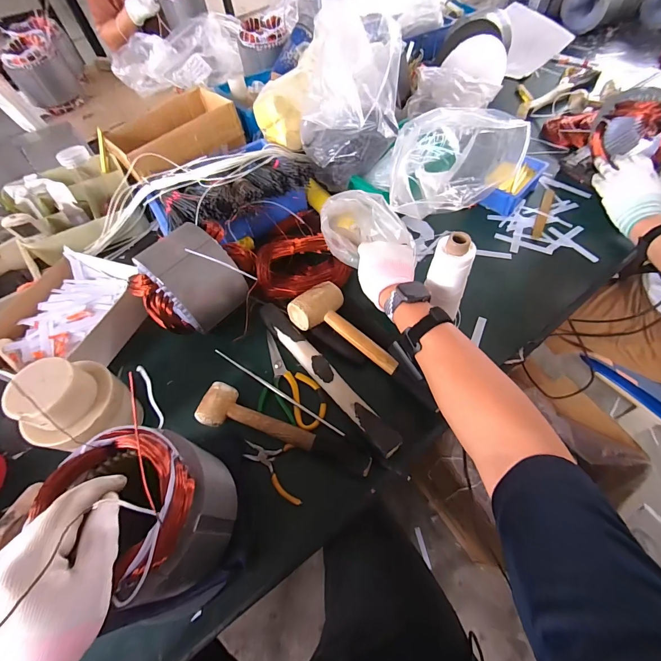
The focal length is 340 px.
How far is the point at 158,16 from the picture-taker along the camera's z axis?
4.481 feet

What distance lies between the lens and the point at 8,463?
0.530 meters

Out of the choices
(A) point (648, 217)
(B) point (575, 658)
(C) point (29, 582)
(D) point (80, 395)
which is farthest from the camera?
(A) point (648, 217)

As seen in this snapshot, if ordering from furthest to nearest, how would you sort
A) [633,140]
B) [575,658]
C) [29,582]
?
[633,140]
[29,582]
[575,658]

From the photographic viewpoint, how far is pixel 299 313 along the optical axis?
554 millimetres

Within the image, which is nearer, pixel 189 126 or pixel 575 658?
pixel 575 658

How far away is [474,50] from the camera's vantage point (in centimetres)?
90.7

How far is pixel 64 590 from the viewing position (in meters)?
0.245

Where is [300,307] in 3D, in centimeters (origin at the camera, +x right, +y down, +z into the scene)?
(-4.6, -3.6, 54.7)

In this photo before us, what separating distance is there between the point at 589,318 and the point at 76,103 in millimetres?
1696

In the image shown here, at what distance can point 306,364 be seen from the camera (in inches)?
21.47

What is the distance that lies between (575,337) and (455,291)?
0.584 metres

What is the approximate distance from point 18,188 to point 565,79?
1454 millimetres

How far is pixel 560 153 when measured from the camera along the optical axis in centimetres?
79.0

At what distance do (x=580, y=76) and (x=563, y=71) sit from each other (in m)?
0.062

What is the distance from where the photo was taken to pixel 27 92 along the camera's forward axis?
3.674 feet

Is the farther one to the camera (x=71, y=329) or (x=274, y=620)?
(x=274, y=620)

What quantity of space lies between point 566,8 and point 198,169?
60.76 inches

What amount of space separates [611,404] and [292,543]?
140.6cm

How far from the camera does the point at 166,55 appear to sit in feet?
3.437

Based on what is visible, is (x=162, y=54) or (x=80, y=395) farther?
(x=162, y=54)

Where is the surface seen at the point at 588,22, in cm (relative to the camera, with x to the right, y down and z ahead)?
(94.0, -111.7, 119.1)

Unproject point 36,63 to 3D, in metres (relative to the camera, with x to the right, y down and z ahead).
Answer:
(-0.872, -0.794, 1.034)
